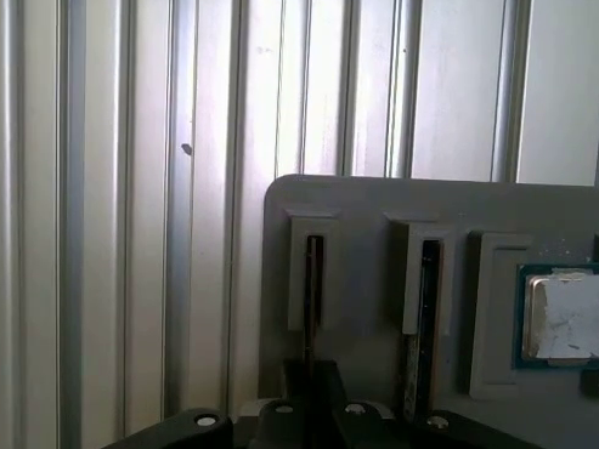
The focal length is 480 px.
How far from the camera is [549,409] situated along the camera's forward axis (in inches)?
6.96

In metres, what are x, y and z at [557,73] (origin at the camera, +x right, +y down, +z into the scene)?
(0.093, -0.055, 0.180)

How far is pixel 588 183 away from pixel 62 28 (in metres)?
0.199

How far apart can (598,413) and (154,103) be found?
19.8 cm

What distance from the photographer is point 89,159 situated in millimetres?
172

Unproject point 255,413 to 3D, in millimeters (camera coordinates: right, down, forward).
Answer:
(-11, 49, 121)

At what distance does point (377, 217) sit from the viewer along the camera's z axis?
0.168 meters

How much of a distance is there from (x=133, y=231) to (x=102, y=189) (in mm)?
19

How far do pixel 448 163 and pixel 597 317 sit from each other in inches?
2.84

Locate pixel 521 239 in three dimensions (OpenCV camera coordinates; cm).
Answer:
(7.4, 0.5, 16.4)

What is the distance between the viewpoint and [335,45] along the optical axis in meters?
0.175

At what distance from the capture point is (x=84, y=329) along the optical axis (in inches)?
6.86

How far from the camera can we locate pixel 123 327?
175 millimetres

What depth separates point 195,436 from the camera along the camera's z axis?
9.9 cm

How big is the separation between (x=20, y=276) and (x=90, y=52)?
86 mm

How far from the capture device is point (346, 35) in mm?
175

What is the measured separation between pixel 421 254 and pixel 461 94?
67mm

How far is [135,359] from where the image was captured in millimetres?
176
